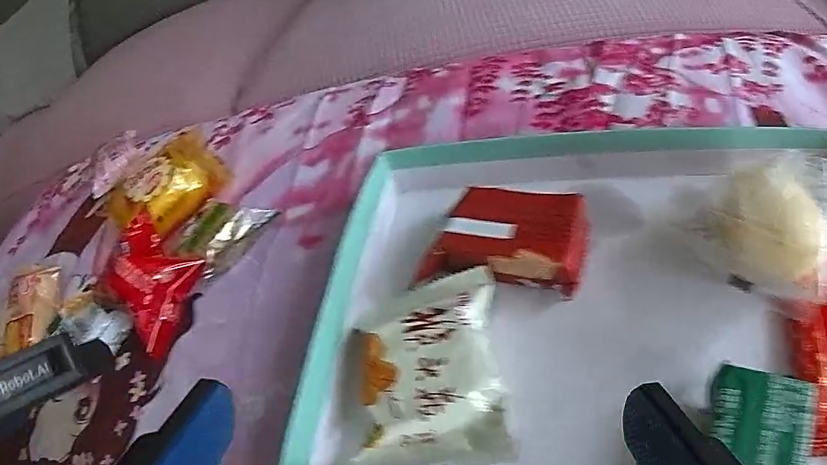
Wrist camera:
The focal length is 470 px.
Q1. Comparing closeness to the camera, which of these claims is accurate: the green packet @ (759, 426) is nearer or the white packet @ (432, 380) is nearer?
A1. the green packet is nearer

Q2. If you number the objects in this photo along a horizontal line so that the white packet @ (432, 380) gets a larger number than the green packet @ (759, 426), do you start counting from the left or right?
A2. right

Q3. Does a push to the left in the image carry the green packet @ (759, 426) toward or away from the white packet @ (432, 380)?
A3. toward

